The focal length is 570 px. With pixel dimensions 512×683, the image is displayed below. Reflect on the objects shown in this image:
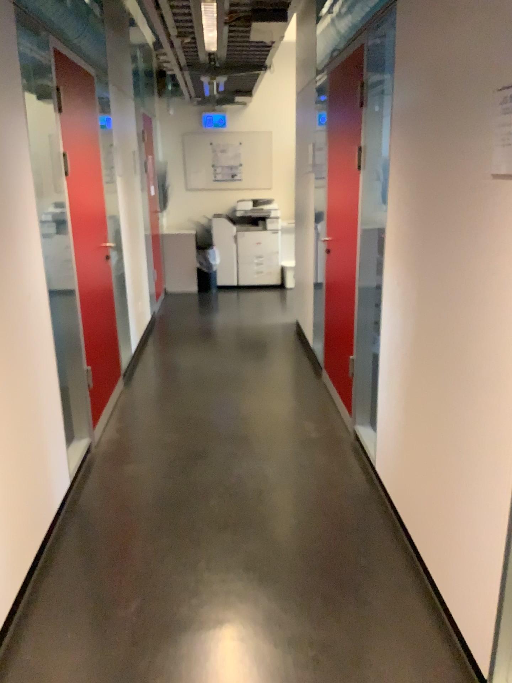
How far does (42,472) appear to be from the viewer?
2305 mm

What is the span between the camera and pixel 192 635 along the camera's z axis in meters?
1.95

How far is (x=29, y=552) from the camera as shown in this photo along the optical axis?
2146 mm

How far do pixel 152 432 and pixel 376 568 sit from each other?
1.67m

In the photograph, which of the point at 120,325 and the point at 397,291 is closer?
the point at 397,291

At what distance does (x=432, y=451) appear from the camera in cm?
205

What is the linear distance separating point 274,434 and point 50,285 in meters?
1.53

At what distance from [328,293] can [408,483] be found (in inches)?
61.7

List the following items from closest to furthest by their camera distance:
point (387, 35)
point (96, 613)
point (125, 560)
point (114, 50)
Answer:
point (96, 613), point (125, 560), point (387, 35), point (114, 50)

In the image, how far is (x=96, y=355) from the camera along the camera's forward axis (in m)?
3.48

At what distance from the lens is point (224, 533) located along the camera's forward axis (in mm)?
2494

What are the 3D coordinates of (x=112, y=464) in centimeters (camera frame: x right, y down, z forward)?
(-77, 70, 310)

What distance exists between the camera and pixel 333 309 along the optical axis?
11.8 feet

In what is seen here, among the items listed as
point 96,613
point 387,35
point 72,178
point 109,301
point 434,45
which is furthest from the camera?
point 109,301

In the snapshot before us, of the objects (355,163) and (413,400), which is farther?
(355,163)

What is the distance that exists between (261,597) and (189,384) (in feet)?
7.40

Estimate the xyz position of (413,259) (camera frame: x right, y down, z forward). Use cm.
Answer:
(61, -29, 220)

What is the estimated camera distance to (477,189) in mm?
1596

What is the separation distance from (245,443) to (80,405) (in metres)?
0.96

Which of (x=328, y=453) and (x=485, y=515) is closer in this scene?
(x=485, y=515)

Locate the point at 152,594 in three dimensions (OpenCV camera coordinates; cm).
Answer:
(-38, 97, 213)

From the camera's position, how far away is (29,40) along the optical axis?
8.16 feet

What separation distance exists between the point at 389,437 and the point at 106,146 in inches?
108
